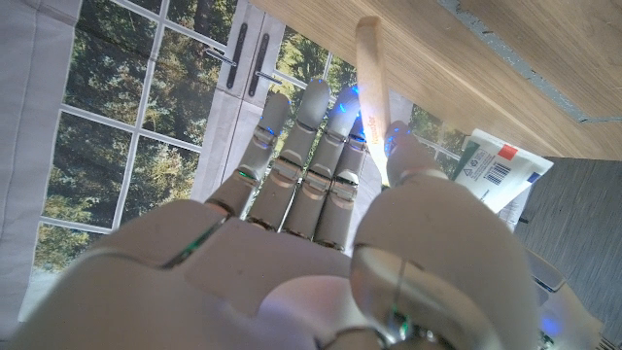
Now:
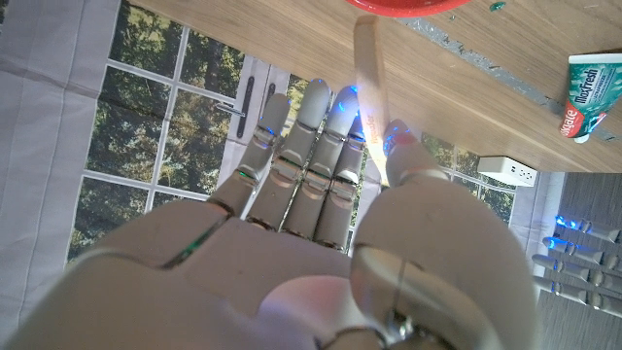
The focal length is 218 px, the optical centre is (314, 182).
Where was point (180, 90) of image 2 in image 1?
[167, 29]
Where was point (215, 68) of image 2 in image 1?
[205, 9]
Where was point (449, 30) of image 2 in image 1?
out of view
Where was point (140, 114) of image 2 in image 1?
[123, 50]
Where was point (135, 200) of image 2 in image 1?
[118, 142]
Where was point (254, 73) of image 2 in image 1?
[247, 19]
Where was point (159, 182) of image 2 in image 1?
[144, 126]
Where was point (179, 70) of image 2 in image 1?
[166, 6]
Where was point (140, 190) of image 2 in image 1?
[123, 132]
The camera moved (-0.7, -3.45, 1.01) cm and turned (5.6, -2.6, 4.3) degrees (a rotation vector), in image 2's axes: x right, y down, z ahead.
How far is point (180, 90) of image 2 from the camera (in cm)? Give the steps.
Same point in image 1: (167, 29)
Lens distortion: small, but non-square pixels can throw off triangulation
Depth ≈ 44.2 cm
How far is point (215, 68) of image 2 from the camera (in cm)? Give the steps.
Same point in image 1: (205, 9)
Lens distortion: small, but non-square pixels can throw off triangulation
Depth ≈ 45.5 cm
